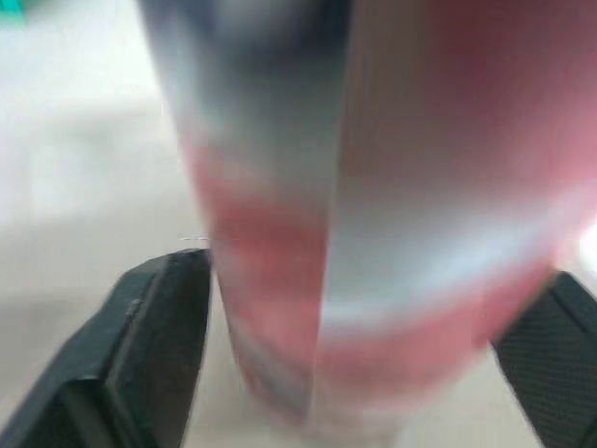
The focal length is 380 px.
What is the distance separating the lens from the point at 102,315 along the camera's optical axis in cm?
6.4

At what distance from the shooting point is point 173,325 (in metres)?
0.071

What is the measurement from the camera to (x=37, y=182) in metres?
0.165

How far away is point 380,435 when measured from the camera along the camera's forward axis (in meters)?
0.079

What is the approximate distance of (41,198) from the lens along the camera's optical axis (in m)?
0.158

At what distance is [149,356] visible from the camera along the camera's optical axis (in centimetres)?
6.2

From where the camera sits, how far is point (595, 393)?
0.200ft

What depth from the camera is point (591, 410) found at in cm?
6.1

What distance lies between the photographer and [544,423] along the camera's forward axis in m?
0.072

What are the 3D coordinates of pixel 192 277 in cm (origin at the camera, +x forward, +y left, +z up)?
(8.2, 2.3, -1.1)

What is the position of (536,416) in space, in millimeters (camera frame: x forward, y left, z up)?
(74, -47, -38)

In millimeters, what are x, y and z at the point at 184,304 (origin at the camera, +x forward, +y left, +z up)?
(77, 23, -16)
